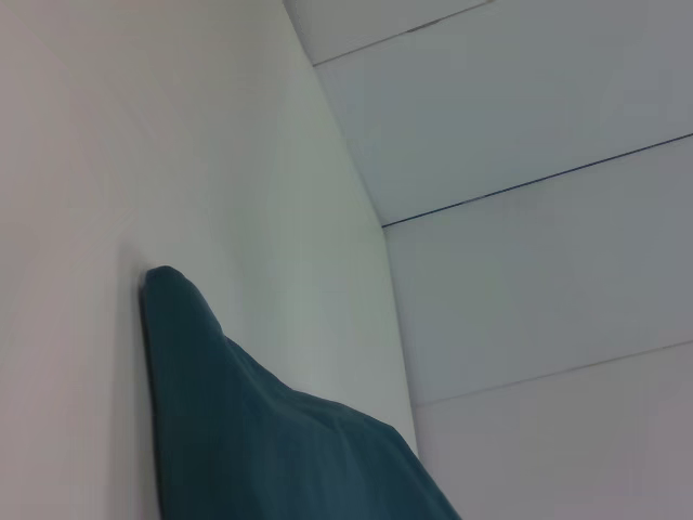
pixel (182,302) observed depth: 32.6 centimetres
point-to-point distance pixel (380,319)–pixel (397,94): 34.8 centimetres
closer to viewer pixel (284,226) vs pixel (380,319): pixel (284,226)
